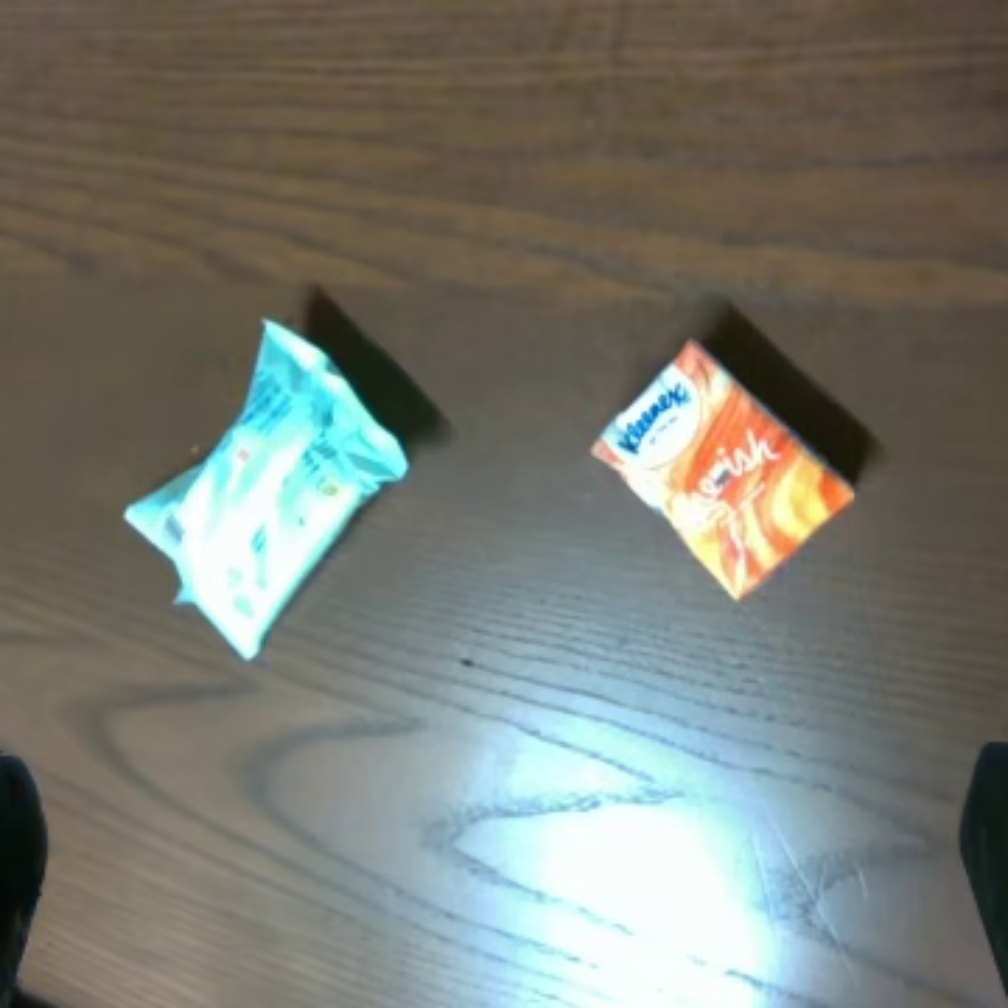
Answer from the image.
After img = np.fliplr(img), which side of the pale white-green packet located at [250, 516] is the small orange tissue pack located at [709, 460] on, left or right? -> left
If the picture were rotated 90 degrees clockwise, would the small orange tissue pack located at [709, 460] appear above or below the pale white-green packet located at [250, 516]? -> below
